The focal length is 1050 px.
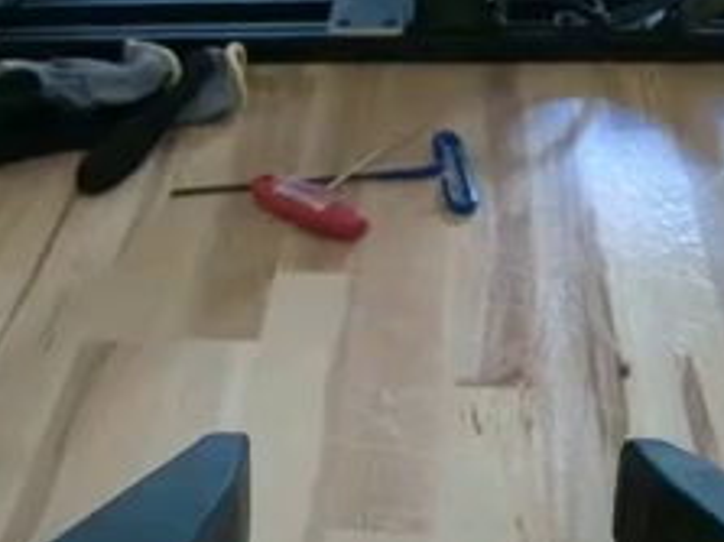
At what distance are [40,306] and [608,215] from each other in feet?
1.010

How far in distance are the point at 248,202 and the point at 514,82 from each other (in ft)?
0.679

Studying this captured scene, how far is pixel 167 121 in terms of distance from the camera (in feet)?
2.172

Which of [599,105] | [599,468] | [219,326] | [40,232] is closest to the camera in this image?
[599,468]

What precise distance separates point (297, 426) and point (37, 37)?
411 millimetres

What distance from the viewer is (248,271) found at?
21.82 inches

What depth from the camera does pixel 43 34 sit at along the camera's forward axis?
745 mm

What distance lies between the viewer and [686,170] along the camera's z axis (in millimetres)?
611

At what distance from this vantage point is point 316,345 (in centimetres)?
50.7

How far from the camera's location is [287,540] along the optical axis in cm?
41.9

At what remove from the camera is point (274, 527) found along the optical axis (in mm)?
423

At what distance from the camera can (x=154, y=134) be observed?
653 mm

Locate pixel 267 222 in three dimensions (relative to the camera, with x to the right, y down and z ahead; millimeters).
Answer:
(-54, -27, 588)

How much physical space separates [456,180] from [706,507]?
0.524 meters

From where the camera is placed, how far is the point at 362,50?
725 mm

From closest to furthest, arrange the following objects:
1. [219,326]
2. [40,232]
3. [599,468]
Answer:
1. [599,468]
2. [219,326]
3. [40,232]

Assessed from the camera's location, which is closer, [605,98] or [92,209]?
[92,209]

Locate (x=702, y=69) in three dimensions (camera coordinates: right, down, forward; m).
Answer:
(0.221, -0.131, 0.700)

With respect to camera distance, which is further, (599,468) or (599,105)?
(599,105)

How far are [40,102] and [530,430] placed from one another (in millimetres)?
369

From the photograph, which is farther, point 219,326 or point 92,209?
point 92,209

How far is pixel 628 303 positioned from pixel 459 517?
159 millimetres

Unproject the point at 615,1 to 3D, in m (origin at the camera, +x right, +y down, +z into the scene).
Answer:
(0.174, -0.186, 0.741)
